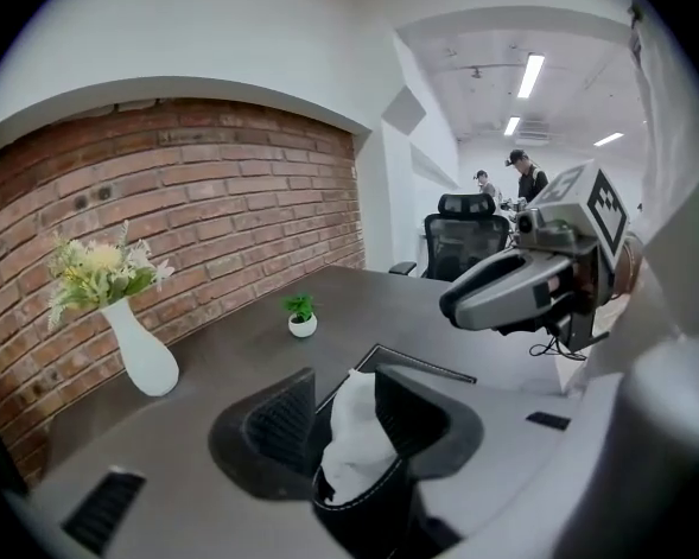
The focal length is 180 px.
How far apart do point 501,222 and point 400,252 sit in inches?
24.97

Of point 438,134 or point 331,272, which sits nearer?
point 331,272

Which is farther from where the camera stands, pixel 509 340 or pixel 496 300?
pixel 509 340

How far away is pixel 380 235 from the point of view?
3.317 ft

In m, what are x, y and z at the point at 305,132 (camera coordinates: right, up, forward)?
(-0.185, 0.632, 0.631)

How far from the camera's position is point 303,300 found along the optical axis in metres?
0.379

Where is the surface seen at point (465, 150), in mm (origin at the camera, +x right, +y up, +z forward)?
(3168, 3532, 3769)

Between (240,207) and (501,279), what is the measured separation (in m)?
0.648

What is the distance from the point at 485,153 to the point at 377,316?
19.013 feet

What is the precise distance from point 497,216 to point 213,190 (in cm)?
133.5

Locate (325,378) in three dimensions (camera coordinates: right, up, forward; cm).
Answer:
(-4.0, -16.8, 28.0)

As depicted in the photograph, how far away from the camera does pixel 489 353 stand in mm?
275

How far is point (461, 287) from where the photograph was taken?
5.84 inches

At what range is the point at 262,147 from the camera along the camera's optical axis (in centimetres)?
51.0

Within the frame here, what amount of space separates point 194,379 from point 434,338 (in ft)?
1.658

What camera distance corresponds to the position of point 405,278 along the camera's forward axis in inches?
24.59

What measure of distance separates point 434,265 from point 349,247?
591 mm

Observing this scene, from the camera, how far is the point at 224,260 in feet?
1.594

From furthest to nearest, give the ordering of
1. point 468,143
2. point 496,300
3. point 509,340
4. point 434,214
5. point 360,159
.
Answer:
point 468,143, point 434,214, point 360,159, point 509,340, point 496,300

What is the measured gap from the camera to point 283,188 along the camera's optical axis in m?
0.609

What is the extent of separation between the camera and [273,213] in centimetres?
59.8

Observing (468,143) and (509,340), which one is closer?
(509,340)

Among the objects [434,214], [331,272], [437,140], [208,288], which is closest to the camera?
[208,288]
